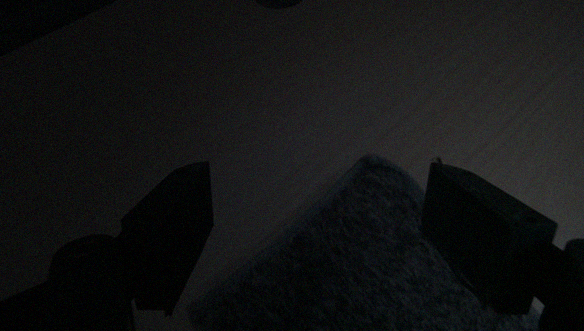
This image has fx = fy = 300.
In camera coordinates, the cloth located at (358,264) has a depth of 16.7 centimeters.
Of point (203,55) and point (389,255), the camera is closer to point (389,255).
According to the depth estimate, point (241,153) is 19.8 centimeters from the camera.
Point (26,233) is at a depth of 17.7 centimeters.
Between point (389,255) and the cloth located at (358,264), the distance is 1.8 centimeters.
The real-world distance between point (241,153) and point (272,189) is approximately 3.3 centimeters.
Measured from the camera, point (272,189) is 18.6 centimeters away.
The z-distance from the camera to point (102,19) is 25.5 centimeters.
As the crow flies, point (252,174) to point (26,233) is 13.8 centimeters.
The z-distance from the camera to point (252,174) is 19.1 centimeters.
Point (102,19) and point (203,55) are 10.3 centimeters apart.
